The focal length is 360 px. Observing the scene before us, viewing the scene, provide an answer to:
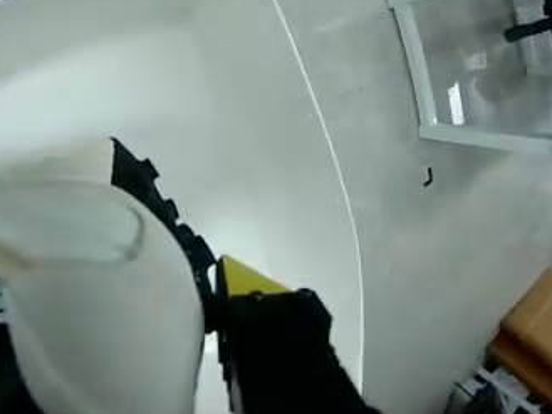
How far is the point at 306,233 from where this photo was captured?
0.734 ft

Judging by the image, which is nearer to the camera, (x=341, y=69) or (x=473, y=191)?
(x=341, y=69)

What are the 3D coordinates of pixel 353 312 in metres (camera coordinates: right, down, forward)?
(0.048, 0.063, 0.201)

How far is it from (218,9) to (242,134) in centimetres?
9.6

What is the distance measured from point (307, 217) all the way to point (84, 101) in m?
0.180

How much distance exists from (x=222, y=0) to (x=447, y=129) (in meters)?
1.244

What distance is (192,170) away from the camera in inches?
10.70

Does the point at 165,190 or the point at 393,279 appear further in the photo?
the point at 393,279

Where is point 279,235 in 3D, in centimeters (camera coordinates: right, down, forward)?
(0.3, 2.2, 27.4)

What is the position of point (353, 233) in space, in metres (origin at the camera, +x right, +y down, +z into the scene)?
(0.038, 0.014, 0.169)

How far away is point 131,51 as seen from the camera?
0.227 m

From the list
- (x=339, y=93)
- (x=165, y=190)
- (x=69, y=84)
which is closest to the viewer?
(x=69, y=84)

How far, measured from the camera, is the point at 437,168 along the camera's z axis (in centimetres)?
140.9

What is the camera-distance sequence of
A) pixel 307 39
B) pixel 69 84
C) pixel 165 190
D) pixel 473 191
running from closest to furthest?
pixel 69 84 < pixel 165 190 < pixel 307 39 < pixel 473 191

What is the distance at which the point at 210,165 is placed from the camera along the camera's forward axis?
10.88 inches

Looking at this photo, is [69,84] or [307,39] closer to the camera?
[69,84]

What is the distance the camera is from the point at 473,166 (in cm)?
152.4

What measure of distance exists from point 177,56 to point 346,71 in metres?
1.004

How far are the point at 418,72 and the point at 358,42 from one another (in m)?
0.273

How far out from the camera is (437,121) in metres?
1.273

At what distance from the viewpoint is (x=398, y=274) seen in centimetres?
147.3

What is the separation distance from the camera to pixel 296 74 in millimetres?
141

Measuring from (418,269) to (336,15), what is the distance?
1118mm
